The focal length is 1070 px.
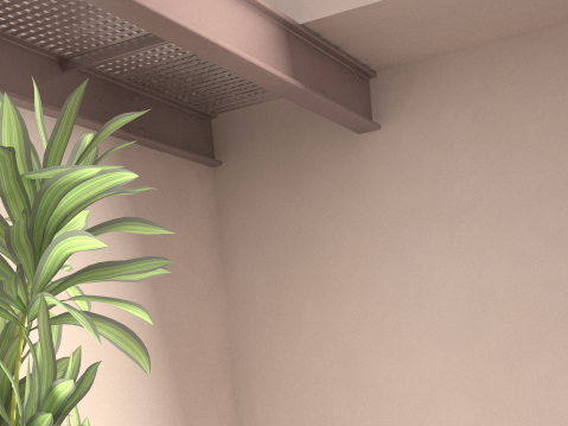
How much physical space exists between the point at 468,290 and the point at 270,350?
2.81ft

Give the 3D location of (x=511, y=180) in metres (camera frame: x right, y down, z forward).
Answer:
(0.83, -0.10, 4.17)

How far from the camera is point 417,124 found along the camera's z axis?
4.35 metres

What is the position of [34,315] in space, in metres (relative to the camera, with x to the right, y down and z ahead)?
(-0.57, 0.22, 2.50)

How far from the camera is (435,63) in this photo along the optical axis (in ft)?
14.3

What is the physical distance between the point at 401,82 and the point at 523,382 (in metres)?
1.21

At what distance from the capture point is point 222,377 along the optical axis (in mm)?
4476

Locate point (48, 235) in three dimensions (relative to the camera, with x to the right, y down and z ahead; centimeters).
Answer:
(-54, 5, 255)

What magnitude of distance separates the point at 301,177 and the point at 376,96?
0.41m

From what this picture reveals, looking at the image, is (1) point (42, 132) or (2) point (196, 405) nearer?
(1) point (42, 132)

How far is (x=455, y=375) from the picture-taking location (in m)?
4.16

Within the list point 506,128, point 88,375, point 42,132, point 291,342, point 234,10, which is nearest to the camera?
point 88,375

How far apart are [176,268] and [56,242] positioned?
1897mm

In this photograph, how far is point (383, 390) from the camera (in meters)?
4.27

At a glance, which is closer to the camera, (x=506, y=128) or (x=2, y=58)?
(x=2, y=58)

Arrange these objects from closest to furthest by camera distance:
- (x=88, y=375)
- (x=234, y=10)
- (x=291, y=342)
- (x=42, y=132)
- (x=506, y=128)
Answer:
(x=88, y=375)
(x=42, y=132)
(x=234, y=10)
(x=506, y=128)
(x=291, y=342)

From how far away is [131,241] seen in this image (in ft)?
13.3

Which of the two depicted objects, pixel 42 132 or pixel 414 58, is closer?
pixel 42 132

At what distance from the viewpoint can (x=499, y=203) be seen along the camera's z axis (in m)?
4.17

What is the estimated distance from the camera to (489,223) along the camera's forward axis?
13.7 feet

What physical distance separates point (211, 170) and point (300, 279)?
23.7 inches

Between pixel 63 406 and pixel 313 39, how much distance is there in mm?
1992

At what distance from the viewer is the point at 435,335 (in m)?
4.21
